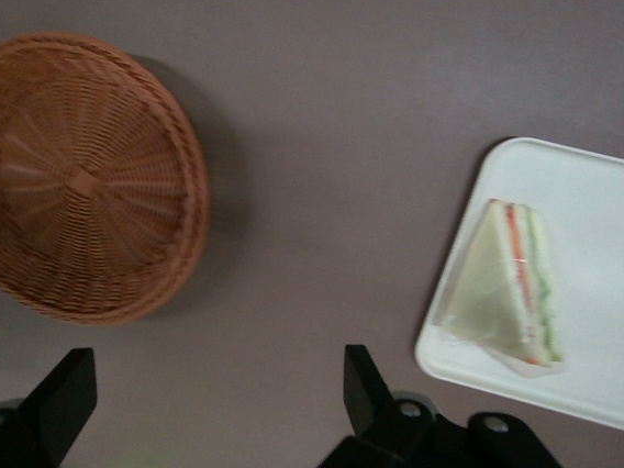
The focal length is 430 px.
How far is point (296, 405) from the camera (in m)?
0.506
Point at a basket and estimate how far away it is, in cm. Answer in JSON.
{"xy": [69, 176], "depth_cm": 45.7}
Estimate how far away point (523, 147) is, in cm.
39.6
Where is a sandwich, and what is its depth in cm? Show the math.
Pixel: (510, 288)
Edge pixels: (488, 352), (546, 244)
Apparent size = sqrt((546 - 488)^2 + (352 - 244)^2) = 123 px
Real size ≈ 12.8 cm
Depth = focal length * real size / apparent size = 430 * 12.8 / 123 = 44.7 cm
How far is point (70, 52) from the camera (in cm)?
38.5
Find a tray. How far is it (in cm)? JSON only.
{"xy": [579, 188], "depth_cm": 39.8}
